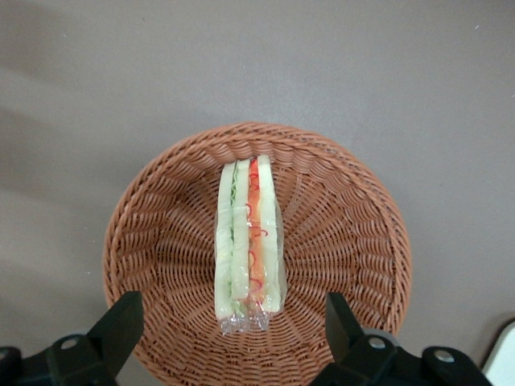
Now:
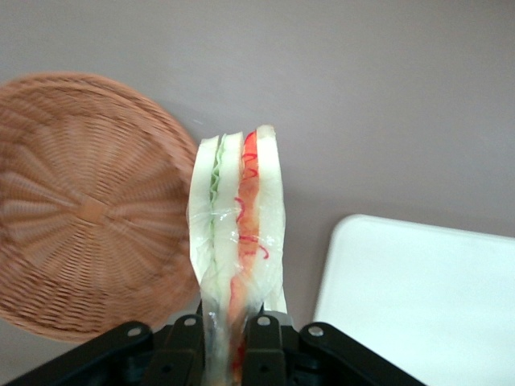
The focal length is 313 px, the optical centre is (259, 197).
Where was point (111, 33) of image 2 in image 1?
[315, 82]
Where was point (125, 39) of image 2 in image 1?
[329, 91]
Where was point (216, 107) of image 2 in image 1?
[407, 177]
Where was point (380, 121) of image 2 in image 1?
out of view
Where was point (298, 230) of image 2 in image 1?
[461, 321]
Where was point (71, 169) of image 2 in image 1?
hidden
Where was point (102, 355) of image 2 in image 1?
on the gripper
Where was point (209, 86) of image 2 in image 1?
[405, 154]
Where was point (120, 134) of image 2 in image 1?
[304, 191]
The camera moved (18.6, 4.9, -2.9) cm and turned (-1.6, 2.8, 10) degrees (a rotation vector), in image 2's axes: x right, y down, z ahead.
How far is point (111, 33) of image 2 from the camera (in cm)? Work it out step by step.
In image 1: (315, 82)
Lens distortion: small
Corrected for the turn = (315, 82) rotated by (1.6, -2.8, -10) degrees = (278, 66)
Disparity in x = 278 - 111 = 167 px
Pixels from centre = 278 - 259 = 19 px
Depth = (focal length * move right - pixels from centre * move ahead) / disparity = (313 * 18.6 - 19 * (-2.9)) / 167 = (5821.8 - (-55.1)) / 167 = 5876.9 / 167 = 35.2 cm
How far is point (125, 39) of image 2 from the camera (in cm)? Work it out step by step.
In image 1: (329, 91)
Lens distortion: small
Corrected for the turn = (329, 91) rotated by (1.6, -2.8, -10) degrees = (294, 73)
Disparity in x = 294 - 125 = 169 px
Pixels from centre = 294 - 259 = 35 px
Depth = (focal length * move right - pixels from centre * move ahead) / disparity = (313 * 18.6 - 35 * (-2.9)) / 169 = (5821.8 - (-101.5)) / 169 = 5923.3 / 169 = 35.0 cm
